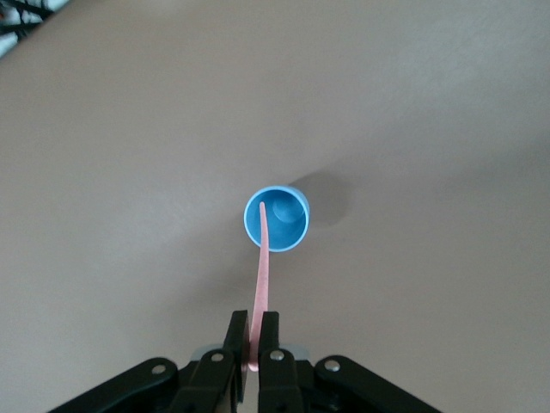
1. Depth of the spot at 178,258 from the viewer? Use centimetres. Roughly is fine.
55 centimetres
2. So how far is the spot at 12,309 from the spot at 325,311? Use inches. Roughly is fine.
24 inches
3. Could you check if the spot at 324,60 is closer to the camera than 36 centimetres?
no
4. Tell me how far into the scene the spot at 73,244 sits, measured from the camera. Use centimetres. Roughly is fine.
58 centimetres
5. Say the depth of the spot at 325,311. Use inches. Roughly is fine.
20 inches
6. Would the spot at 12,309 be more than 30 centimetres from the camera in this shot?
yes
